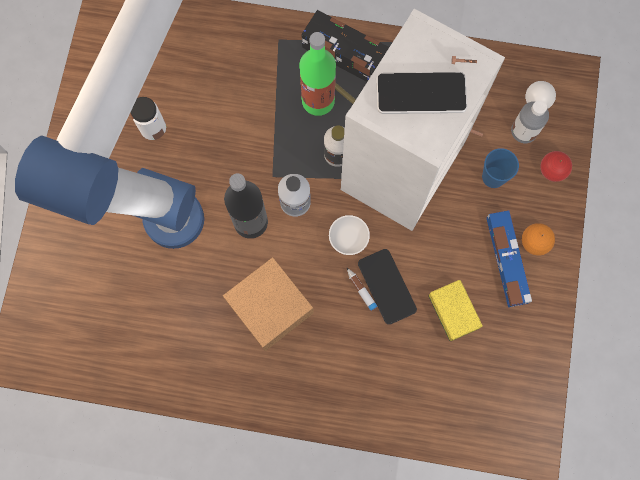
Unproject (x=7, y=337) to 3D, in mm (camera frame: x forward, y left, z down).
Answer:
(1800, 674, 210)

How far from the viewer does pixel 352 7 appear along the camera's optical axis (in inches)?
113.19

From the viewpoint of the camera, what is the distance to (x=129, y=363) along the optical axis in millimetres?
1786

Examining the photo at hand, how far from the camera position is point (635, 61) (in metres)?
2.823

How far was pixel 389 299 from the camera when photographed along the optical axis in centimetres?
180.8

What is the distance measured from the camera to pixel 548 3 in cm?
287.5

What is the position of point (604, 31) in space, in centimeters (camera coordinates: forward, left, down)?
(284.9, -97.2, -71.2)

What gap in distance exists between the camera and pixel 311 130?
190.8 centimetres

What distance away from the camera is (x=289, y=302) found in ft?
5.703

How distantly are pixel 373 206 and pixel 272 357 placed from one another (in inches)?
15.67

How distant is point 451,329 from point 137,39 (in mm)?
897

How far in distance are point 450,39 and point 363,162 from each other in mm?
288

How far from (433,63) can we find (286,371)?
0.721 metres

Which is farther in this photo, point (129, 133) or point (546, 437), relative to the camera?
point (129, 133)

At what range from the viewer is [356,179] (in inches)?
68.53

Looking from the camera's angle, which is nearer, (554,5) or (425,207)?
(425,207)

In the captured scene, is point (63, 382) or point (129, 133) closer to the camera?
point (63, 382)
